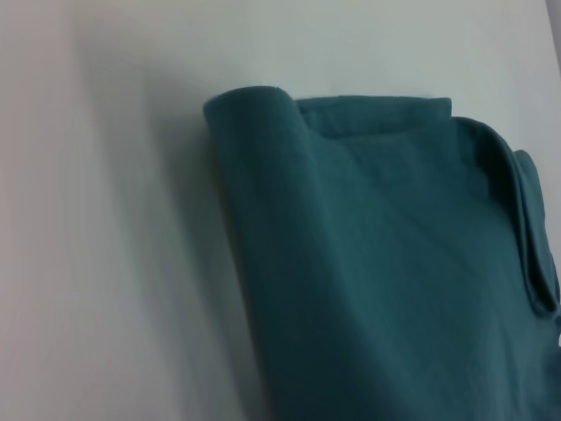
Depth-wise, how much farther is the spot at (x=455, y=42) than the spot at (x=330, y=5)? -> about 14.6 cm
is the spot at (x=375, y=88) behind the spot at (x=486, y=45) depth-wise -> nope
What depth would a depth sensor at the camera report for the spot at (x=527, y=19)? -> about 67.1 cm
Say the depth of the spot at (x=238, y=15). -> about 24.5 cm
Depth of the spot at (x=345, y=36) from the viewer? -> about 31.3 cm
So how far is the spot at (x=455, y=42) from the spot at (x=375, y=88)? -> about 16.3 cm
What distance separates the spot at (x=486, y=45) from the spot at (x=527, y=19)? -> about 19.4 cm
